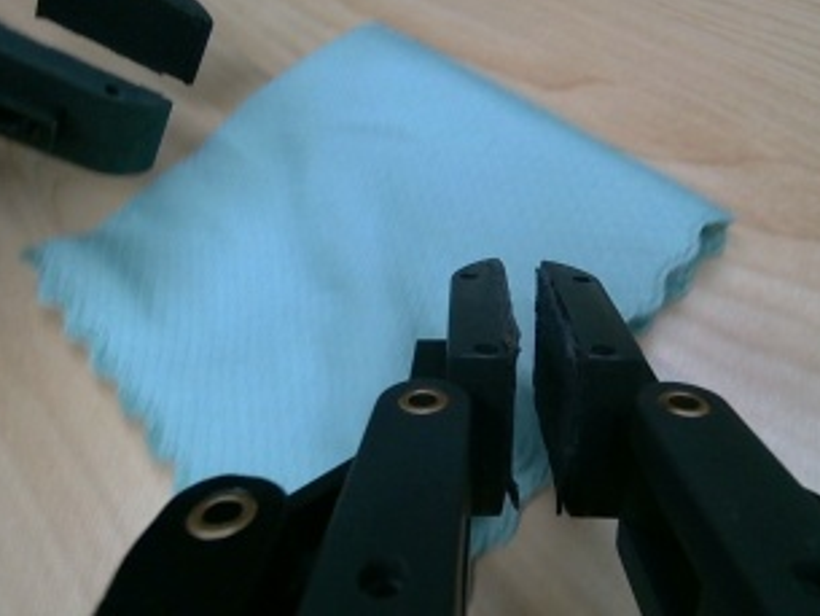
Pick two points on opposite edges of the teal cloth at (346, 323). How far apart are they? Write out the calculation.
Physical size ≈ 12.1 cm
Opposite edges: (163, 459), (596, 140)
Size in the image = √((596 − 163)² + (459 − 140)²) = 538 px
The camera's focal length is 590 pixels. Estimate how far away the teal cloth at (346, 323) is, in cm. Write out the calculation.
Depth = focal length × physical size / size in the image = 590 × 12.1 / 538 = 13.3 cm
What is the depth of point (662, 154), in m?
0.153
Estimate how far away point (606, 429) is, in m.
0.072
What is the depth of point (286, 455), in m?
0.105
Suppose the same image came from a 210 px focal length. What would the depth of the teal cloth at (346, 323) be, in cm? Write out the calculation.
Depth = focal length × physical size / size in the image = 210 × 12.1 / 538 = 4.7 cm
